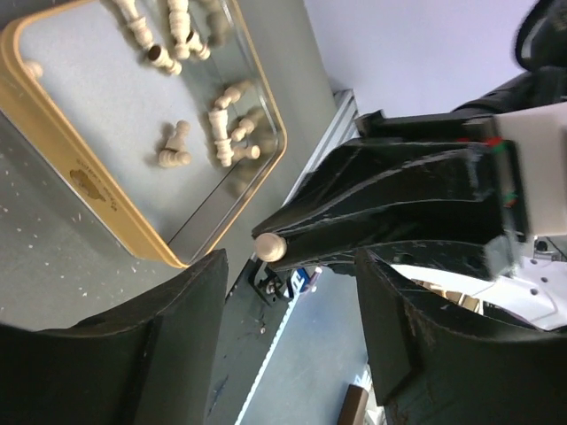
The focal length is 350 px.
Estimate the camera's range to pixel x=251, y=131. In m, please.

0.376 meters

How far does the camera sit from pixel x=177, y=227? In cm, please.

31.5 centimeters

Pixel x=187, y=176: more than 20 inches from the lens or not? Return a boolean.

false

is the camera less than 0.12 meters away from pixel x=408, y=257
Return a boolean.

false

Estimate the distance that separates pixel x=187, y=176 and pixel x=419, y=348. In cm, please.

28.6 centimeters

